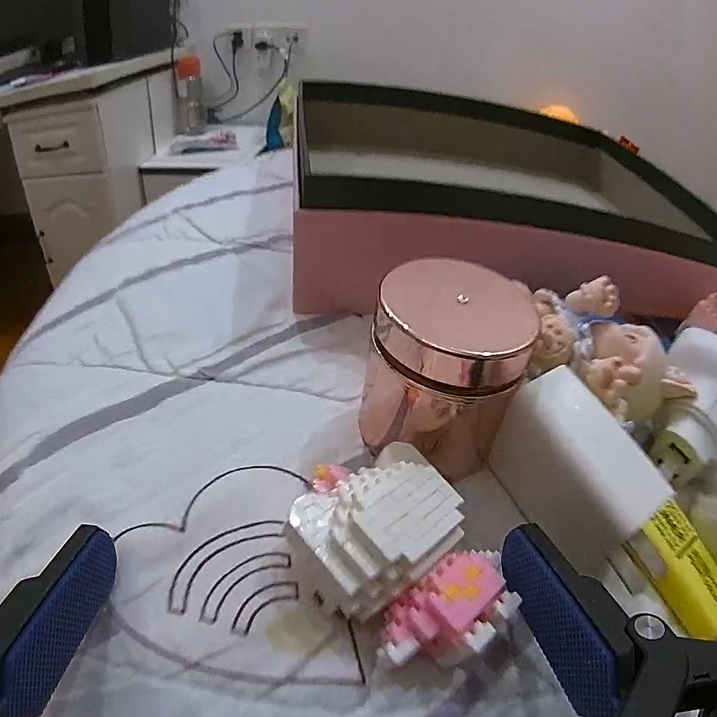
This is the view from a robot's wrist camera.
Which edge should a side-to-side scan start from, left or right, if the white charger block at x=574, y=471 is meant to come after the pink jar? Left.
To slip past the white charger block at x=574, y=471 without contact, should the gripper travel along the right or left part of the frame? Left.
